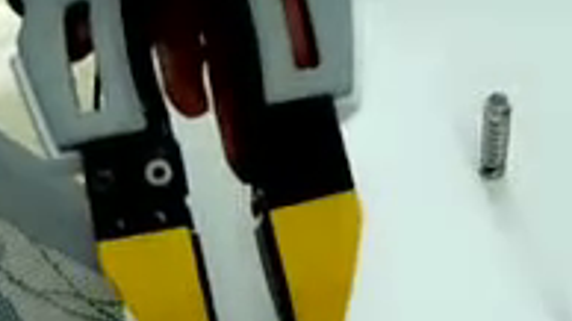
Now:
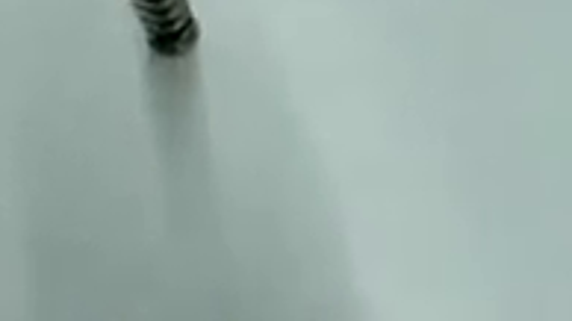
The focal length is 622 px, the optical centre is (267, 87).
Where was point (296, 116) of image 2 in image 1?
[563, 206]
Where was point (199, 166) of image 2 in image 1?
[518, 233]
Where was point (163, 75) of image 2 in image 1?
[489, 189]
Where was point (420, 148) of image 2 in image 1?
out of view
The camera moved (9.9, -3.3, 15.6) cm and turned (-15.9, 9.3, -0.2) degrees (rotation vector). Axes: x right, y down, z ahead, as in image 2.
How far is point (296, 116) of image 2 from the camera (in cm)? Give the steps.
In image 1: (563, 206)
Lens distortion: too large to triangulate
Estimated depth ≈ 17.8 cm
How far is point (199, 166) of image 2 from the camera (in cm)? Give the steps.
In image 1: (518, 233)
Lens distortion: too large to triangulate
Estimated depth ≈ 17.3 cm
